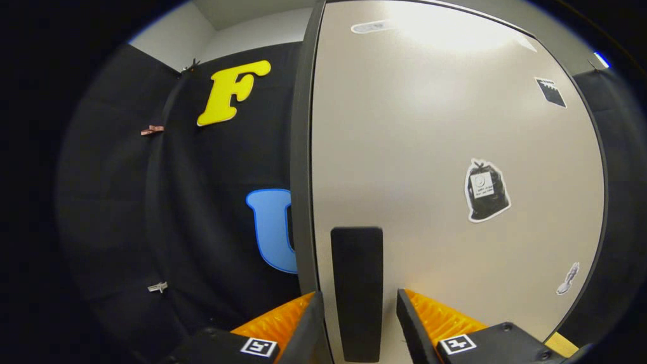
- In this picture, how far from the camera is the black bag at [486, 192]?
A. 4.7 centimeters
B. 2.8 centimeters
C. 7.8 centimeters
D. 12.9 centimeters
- D.
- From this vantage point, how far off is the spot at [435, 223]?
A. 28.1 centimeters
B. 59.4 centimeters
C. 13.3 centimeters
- C.
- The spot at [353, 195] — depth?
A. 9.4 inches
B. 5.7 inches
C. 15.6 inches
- B.
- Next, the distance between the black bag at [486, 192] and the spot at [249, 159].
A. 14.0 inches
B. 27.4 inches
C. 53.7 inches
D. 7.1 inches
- B.
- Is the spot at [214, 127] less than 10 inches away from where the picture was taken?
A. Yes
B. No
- B.
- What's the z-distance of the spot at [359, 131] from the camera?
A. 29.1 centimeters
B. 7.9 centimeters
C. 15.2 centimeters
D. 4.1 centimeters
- C.
